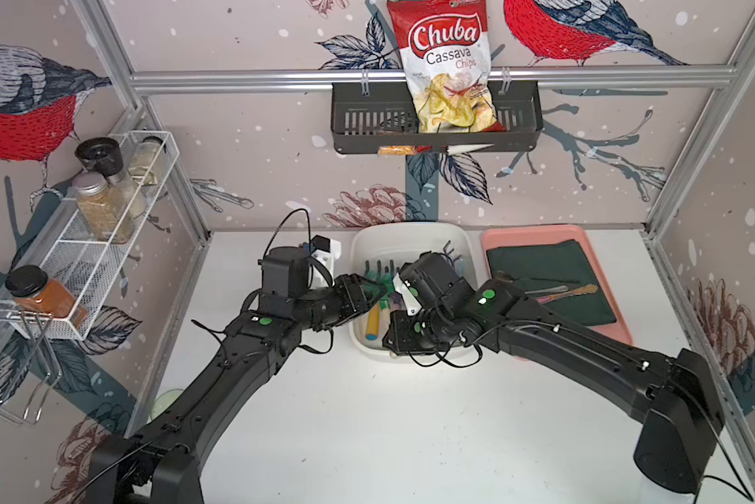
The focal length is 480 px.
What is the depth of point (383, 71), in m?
0.973
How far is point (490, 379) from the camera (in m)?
0.947
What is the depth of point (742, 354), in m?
0.964
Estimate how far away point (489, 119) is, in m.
0.904
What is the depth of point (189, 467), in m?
0.422
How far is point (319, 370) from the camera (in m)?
0.978
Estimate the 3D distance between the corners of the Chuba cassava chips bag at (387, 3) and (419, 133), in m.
0.224
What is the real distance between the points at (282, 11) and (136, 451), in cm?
78.2
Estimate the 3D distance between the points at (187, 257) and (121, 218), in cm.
50.5
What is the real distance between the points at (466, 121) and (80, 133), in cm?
69.5
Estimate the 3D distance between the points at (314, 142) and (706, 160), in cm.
89.0
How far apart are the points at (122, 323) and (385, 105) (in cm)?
68.9
